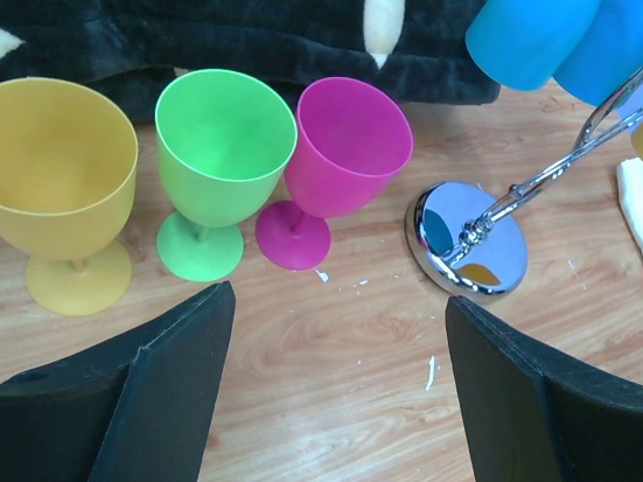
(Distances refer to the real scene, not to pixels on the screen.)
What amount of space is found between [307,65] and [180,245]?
7.35 inches

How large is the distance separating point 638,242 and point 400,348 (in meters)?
0.424

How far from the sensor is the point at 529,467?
3.18 inches

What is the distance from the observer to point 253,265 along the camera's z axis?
419 millimetres

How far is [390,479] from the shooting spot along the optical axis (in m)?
0.373

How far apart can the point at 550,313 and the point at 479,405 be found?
0.457 m

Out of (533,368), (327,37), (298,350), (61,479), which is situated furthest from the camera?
(298,350)

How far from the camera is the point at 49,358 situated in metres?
0.336

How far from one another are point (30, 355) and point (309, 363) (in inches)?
8.27

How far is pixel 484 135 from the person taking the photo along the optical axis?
0.612 metres

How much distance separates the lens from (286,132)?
0.966ft

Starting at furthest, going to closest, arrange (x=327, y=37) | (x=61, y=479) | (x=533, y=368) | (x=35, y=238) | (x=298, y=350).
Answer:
(x=298, y=350) > (x=327, y=37) > (x=35, y=238) > (x=533, y=368) > (x=61, y=479)

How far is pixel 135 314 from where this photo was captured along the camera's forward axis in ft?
1.209

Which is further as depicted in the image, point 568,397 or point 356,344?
point 356,344

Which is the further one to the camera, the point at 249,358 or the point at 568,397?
the point at 249,358

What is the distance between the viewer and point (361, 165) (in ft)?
1.200

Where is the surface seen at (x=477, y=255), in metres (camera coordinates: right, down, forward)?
(0.168, 0.015, 0.481)

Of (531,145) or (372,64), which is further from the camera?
(531,145)

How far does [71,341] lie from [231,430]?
137 mm

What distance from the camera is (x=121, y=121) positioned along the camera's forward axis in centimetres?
25.5

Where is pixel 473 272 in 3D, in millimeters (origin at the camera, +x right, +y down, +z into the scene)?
(158, 33, 468)

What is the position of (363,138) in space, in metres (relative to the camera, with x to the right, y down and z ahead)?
(0.033, -0.079, 0.353)

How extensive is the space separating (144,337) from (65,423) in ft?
0.121
